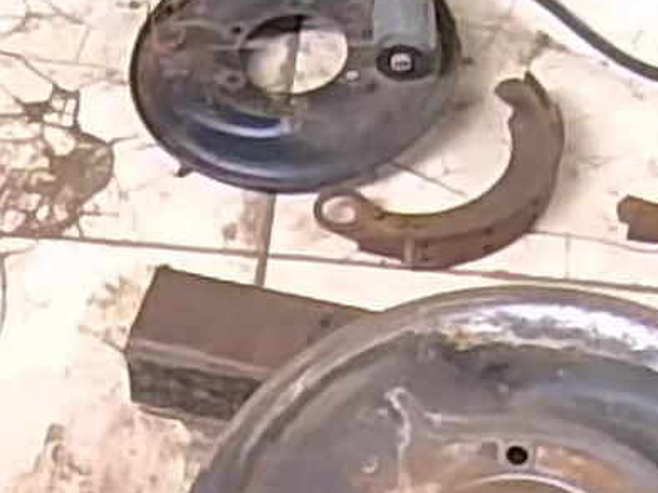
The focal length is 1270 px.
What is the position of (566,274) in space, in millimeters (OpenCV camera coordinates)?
(180, 21, 967)

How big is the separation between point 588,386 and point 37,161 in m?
0.586

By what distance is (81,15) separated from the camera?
1.111 m

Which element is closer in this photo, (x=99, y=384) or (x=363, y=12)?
(x=99, y=384)

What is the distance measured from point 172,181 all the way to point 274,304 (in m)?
0.296

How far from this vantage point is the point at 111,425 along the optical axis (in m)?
0.867

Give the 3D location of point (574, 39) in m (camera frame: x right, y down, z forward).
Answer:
(0.218, -0.184, 1.119)

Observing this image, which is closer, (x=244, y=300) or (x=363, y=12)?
(x=244, y=300)

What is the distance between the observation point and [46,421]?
865 millimetres

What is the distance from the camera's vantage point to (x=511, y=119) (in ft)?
3.397

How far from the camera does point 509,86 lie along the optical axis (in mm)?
1049

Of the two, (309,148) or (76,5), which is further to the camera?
(76,5)

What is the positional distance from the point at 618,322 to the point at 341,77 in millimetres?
544

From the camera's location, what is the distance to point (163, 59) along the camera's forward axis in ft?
3.426

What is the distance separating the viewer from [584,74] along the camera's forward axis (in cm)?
109.2

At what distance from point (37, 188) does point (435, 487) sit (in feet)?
1.859

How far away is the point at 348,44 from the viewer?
3.514ft

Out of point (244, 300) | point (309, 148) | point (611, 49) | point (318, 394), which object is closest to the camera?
point (318, 394)

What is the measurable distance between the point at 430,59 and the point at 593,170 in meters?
0.159

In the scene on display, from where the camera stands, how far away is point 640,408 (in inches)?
21.59

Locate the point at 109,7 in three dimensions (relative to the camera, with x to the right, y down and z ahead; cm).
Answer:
(-19.4, -21.2, 111.5)

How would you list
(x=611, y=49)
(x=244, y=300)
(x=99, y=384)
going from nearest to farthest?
(x=244, y=300) → (x=99, y=384) → (x=611, y=49)

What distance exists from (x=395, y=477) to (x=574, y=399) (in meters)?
0.091
